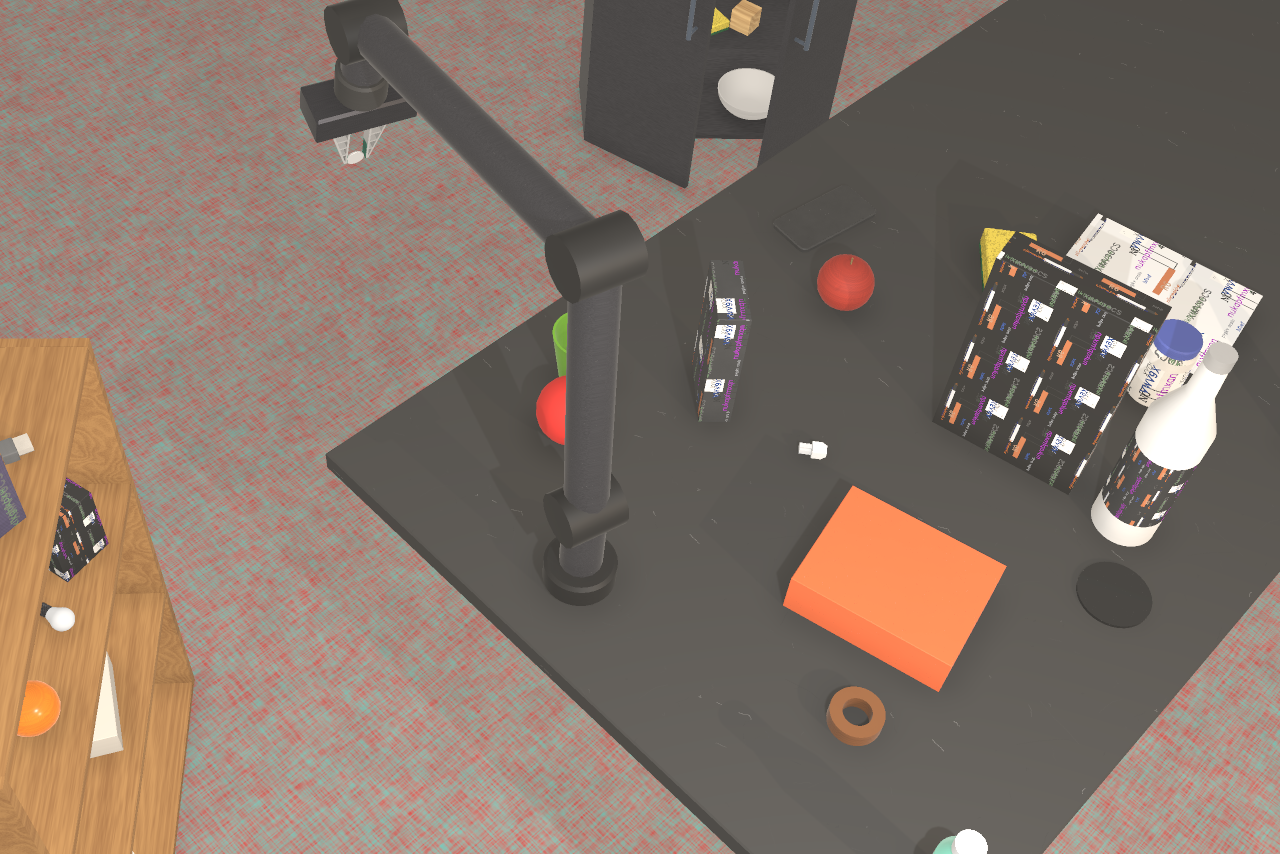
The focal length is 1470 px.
the roll of tape near (864, 704) grasp width	0.06 m.
the bottle near (1162, 454) width, estimated	0.07 m.
object width the box near (894, 587)	0.19 m.
